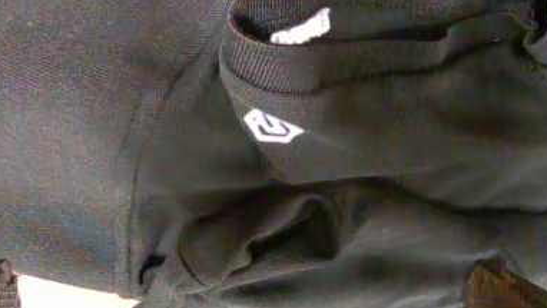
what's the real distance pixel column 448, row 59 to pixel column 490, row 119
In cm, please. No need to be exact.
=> 3 centimeters.
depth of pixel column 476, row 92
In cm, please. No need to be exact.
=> 18 centimeters.
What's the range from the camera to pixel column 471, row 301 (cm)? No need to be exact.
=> 10 centimeters.
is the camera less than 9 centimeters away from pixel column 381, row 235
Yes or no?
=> No.
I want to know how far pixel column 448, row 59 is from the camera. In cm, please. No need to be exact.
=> 17 centimeters.
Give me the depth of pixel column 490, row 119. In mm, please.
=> 188 millimeters.
